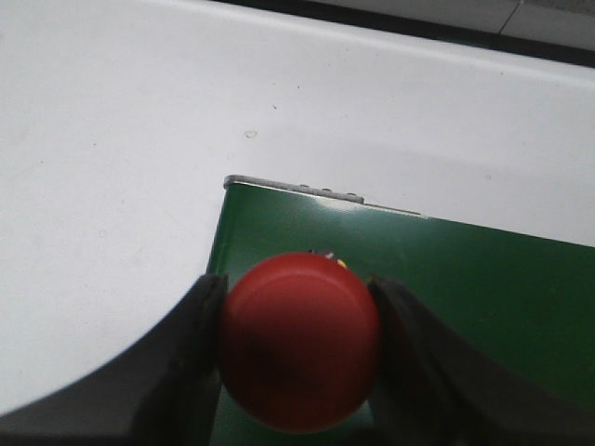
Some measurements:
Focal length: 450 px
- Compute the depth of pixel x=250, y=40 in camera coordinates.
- 14.7 inches.
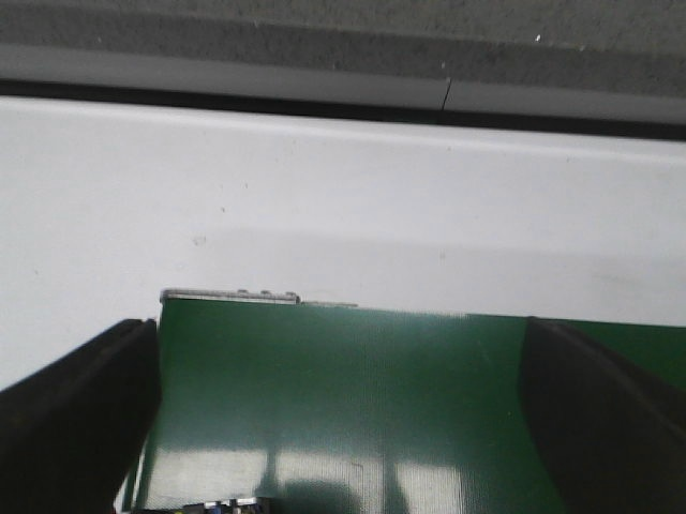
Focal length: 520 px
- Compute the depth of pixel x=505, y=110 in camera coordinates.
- 16.8 inches.
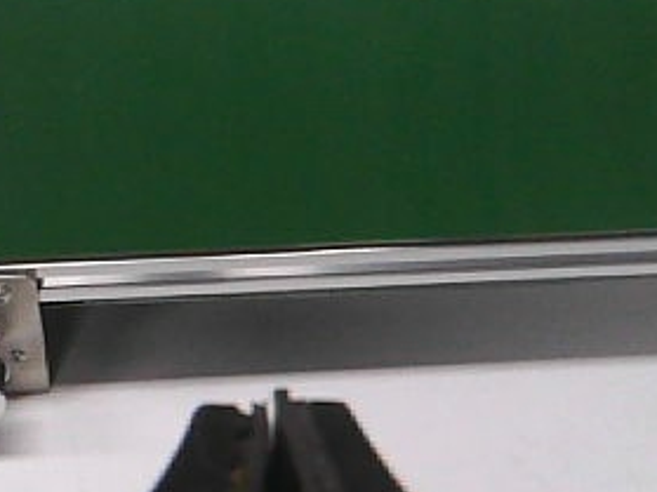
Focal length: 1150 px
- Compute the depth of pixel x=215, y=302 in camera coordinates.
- 17.8 inches.
